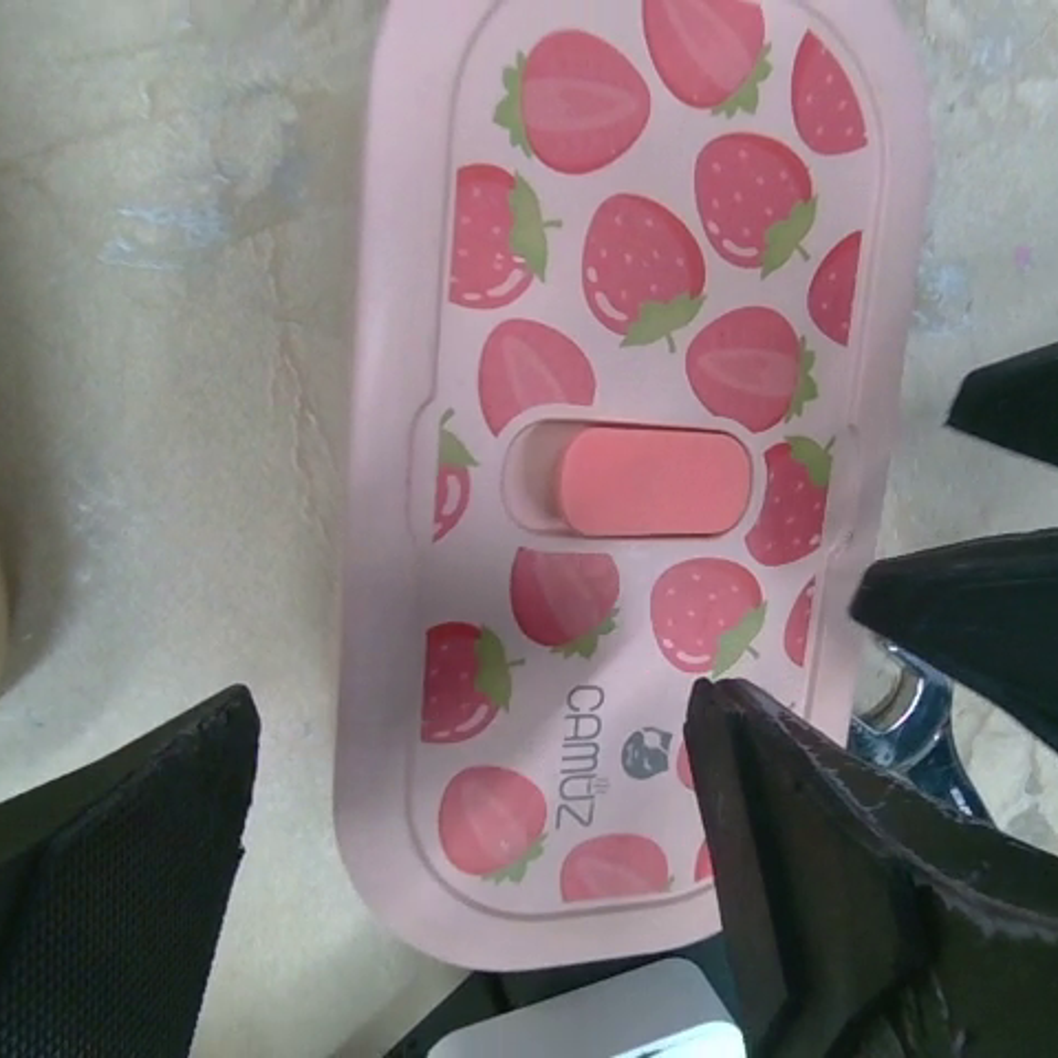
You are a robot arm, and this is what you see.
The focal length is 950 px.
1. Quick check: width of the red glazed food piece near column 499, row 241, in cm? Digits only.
1.5
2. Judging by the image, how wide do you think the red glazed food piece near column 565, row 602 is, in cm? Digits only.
1.9
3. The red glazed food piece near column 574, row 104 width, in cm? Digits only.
2.2
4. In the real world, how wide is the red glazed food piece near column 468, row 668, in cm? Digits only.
1.5
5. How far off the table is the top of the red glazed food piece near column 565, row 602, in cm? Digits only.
5.1
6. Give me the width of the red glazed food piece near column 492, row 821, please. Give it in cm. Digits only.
2.0
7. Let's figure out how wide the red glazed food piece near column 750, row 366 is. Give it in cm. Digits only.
2.2
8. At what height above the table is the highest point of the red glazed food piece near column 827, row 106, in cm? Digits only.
5.0
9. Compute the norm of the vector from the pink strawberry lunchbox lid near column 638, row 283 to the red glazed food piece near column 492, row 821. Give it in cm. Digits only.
9.9
